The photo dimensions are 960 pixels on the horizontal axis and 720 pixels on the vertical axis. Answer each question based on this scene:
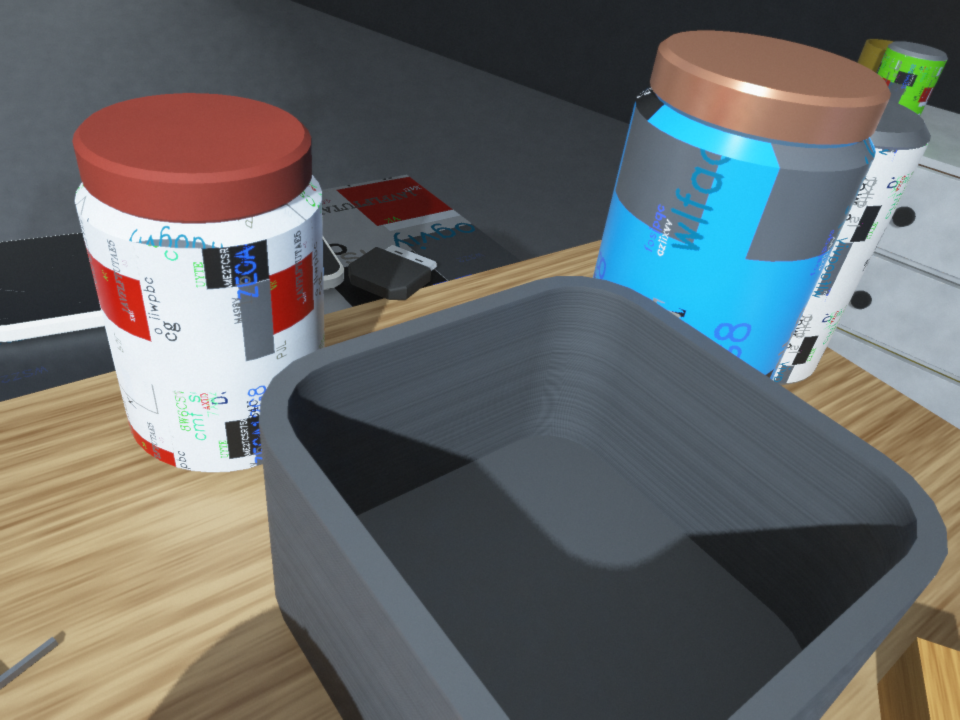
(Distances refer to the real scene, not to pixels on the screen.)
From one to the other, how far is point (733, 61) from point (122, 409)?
251 mm

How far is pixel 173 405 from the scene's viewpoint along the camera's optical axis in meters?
0.238

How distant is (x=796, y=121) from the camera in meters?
0.210

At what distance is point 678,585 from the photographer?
0.244 metres

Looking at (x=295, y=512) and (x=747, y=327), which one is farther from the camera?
(x=747, y=327)

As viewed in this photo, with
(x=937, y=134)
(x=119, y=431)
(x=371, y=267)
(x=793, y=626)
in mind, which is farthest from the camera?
(x=937, y=134)

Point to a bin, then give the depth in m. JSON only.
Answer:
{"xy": [578, 520], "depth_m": 0.261}

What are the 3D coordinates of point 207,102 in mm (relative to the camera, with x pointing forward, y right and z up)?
(236, -88, 83)

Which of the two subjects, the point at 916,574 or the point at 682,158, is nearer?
the point at 916,574

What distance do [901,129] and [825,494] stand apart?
15.2 centimetres

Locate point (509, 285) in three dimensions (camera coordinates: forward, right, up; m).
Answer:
(0.389, 0.016, 0.040)

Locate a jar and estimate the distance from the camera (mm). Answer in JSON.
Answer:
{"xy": [201, 264], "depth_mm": 206}

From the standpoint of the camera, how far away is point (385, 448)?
0.241 meters

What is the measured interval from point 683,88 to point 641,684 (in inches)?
7.02

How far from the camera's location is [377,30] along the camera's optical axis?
3620mm

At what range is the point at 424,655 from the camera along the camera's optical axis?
138 mm

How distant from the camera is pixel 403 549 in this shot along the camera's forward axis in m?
0.243

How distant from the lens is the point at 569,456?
287 millimetres

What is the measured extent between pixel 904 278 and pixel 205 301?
1.061 metres
